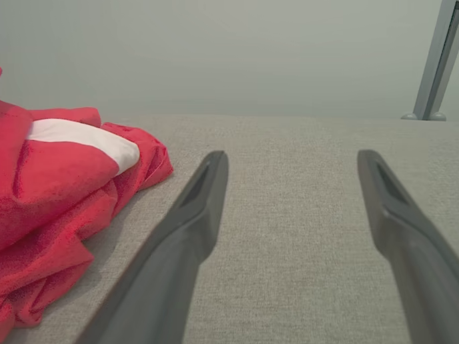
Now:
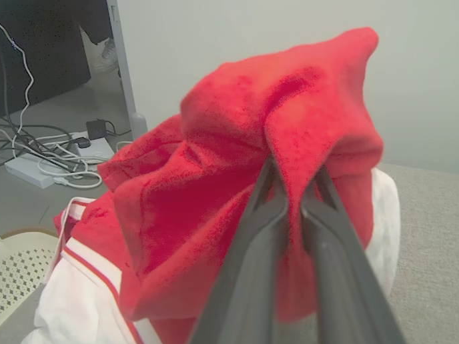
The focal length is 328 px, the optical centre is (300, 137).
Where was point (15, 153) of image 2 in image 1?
out of view
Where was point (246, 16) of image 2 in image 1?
out of view
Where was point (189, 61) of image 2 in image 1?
[38, 33]
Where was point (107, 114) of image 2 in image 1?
out of view
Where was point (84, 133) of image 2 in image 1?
out of view
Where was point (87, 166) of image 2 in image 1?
out of view
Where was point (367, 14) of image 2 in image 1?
out of view
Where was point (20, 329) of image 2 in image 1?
out of view
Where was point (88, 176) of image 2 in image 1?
out of view
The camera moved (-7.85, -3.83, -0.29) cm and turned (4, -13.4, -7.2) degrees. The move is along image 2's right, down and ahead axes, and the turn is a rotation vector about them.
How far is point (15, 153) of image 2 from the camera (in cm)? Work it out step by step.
Match in image 1: out of view, so can't triangulate
Depth ~ 115.1 cm
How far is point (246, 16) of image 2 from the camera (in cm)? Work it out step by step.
Match in image 1: out of view, so can't triangulate
Depth ~ 68.4 cm
